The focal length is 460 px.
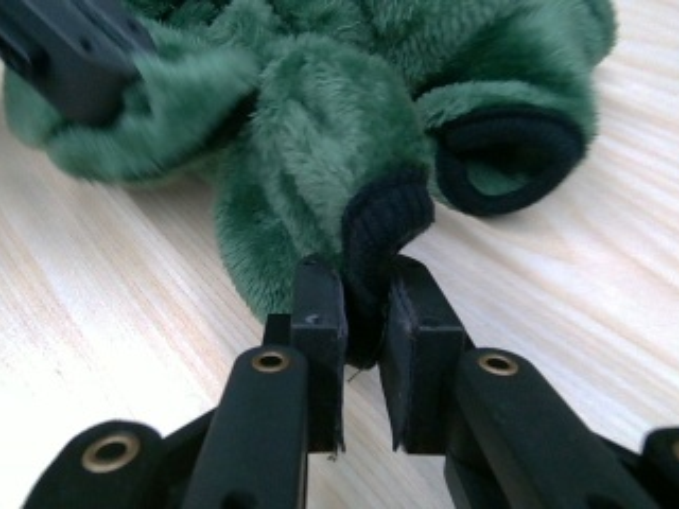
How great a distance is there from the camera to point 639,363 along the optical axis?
0.14m

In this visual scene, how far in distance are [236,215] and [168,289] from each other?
0.06 meters

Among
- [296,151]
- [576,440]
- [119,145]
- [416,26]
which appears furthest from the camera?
[416,26]

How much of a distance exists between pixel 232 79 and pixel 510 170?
0.294ft

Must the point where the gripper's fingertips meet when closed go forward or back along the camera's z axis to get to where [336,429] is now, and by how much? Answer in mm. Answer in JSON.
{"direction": "back", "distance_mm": 38}

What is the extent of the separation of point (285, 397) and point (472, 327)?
3.77 inches

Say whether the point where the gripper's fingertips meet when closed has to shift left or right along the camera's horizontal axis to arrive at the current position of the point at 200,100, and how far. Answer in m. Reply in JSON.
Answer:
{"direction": "left", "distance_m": 0.030}

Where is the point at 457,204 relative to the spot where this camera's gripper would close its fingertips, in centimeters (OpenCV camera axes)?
(3.8, -2.3, 4.6)

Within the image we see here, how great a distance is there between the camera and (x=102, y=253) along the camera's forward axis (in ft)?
0.53

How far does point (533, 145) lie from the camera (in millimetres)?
121

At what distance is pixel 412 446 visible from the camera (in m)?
0.08

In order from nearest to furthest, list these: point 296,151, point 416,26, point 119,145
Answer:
point 296,151, point 119,145, point 416,26

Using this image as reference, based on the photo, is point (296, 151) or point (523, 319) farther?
point (523, 319)

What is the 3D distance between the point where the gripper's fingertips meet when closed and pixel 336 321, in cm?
4.0

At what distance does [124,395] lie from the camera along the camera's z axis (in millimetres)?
133

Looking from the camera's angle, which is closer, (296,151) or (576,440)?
(576,440)

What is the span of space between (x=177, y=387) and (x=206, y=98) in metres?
0.09

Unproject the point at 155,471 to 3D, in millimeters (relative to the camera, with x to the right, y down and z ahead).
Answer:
(-22, 26, 53)

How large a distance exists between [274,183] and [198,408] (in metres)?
0.07

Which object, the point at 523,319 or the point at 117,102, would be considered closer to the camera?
the point at 117,102

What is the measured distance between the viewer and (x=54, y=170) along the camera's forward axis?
0.18 m

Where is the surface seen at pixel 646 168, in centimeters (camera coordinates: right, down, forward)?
(11.3, -3.2, 17.7)

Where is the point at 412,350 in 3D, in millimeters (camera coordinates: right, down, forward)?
(11, 15, 73)

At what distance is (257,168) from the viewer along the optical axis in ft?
0.32

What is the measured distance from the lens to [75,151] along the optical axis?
0.13 meters

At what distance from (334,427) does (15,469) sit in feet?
0.35

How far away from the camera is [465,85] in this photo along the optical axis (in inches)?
5.40
